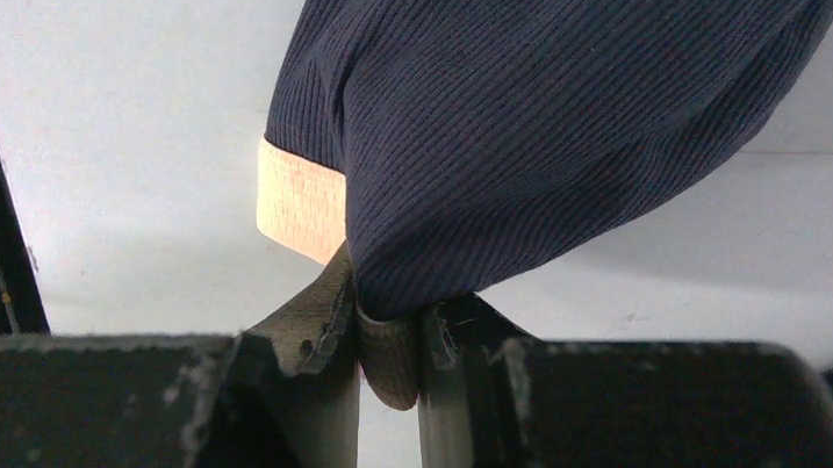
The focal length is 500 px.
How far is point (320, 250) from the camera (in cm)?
16.1
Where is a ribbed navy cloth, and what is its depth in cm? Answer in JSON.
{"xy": [544, 58], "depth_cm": 9.9}
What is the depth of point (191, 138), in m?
0.167
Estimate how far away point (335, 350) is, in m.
0.071
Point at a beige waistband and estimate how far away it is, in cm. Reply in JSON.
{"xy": [301, 188], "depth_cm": 15.5}
